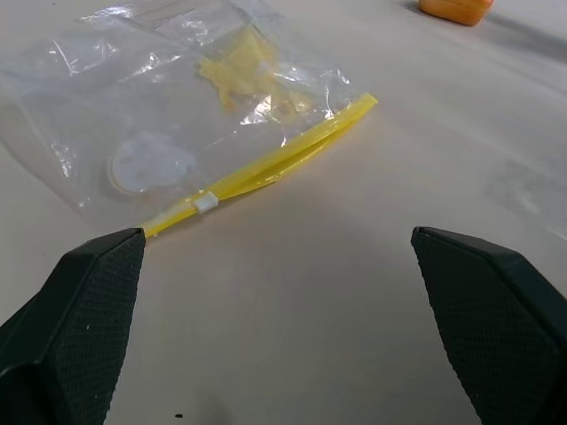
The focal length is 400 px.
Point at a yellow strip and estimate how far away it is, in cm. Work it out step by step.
Pixel: (266, 170)
Edge pixels: (257, 161), (270, 183)
Apparent size = sqrt((270 - 257)**2 + (183 - 161)**2) = 26 px
Actual size ~ 1.5 cm
Distance = focal length * actual size / apparent size = 400 * 1.5 / 26 = 23.1 cm
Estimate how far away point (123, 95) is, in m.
0.252
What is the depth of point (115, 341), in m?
0.080
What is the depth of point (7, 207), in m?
0.191
